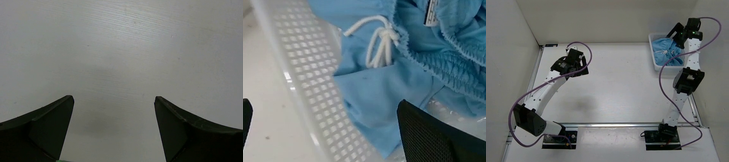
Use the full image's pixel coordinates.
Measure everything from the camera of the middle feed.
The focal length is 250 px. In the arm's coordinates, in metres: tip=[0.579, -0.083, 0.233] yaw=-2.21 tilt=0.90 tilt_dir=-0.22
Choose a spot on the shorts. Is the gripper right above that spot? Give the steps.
Shorts: at (417, 1)
Spot straight below the gripper: (388, 79)
Error right in the image ≈ 0.027 m
Error up in the image ≈ 0.086 m
Image right, in the arm's axes = (cos(yaw), sin(yaw)) = (cos(-2.21), sin(-2.21)) = (-0.597, -0.803)
Image up, in the arm's axes = (-sin(yaw), cos(yaw)) = (0.803, -0.597)
Move = error right × image right + error up × image up = 0.027 × (-0.597, -0.803) + 0.086 × (0.803, -0.597) = (0.053, -0.073) m
Target = tip + move = (0.579, -0.083) + (0.053, -0.073) = (0.632, -0.156) m
Distance to move = √(0.053² + (-0.073)²) = 0.090 m
Lined up (within 0.02 m)? 0.090 ≥ 0.02, so no
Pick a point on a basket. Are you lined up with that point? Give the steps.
Basket: at (315, 83)
Spot straight below the gripper: (388, 79)
Error right in the image ≈ -0.092 m
Error up in the image ≈ -0.010 m
Image right, in the arm's axes = (cos(yaw), sin(yaw)) = (cos(-2.21), sin(-2.21)) = (-0.597, -0.803)
Image up, in the arm's axes = (-sin(yaw), cos(yaw)) = (0.803, -0.597)
Move = error right × image right + error up × image up = -0.092 × (-0.597, -0.803) + (-0.010) × (0.803, -0.597) = (0.047, 0.080) m
Target = tip + move = (0.579, -0.083) + (0.047, 0.080) = (0.626, -0.003) m
Distance to move = √(0.047² + 0.080²) = 0.093 m
Lined up (within 0.02 m)? 0.093 ≥ 0.02, so no
